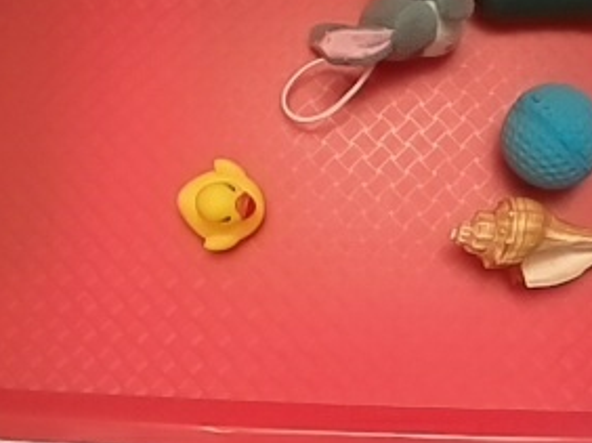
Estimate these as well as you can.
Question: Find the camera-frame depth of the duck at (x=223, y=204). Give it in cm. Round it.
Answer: about 28 cm

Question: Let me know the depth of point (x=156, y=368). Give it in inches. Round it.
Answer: about 12 in

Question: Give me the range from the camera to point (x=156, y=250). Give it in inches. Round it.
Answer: about 12 in

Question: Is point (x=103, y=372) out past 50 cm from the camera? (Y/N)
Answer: N

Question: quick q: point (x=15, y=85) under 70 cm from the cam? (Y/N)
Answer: Y

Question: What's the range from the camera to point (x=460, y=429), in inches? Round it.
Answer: about 10 in

